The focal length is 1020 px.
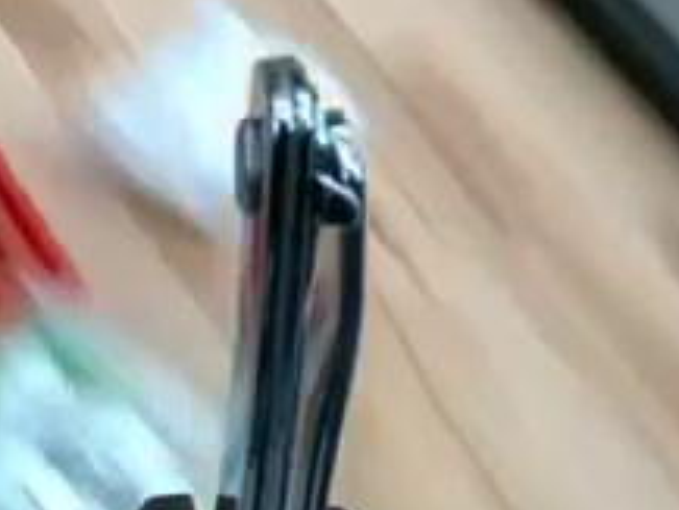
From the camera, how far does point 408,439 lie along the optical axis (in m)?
0.364

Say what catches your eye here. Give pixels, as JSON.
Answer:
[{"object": "slim metal clipper", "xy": [280, 389]}]

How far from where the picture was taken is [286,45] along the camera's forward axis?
439 millimetres

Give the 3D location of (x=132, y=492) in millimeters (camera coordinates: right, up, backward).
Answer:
(-52, -60, -248)

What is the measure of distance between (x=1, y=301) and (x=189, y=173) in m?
0.082

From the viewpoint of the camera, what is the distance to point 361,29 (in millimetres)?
455

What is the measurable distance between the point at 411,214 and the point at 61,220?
0.449ft

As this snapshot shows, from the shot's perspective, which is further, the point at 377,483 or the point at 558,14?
the point at 558,14

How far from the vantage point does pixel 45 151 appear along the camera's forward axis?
0.377 meters

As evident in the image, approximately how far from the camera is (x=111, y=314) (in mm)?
353

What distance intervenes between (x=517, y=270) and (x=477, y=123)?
69mm

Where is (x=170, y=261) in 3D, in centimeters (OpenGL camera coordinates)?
(-6.2, -0.2, -37.1)

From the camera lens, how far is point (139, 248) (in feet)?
1.213

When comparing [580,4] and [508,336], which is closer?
[508,336]

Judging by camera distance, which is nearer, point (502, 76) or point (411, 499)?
point (411, 499)

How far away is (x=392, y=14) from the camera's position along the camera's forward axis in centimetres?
46.5

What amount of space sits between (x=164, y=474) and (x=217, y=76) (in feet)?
0.587

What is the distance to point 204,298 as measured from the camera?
1.206 feet
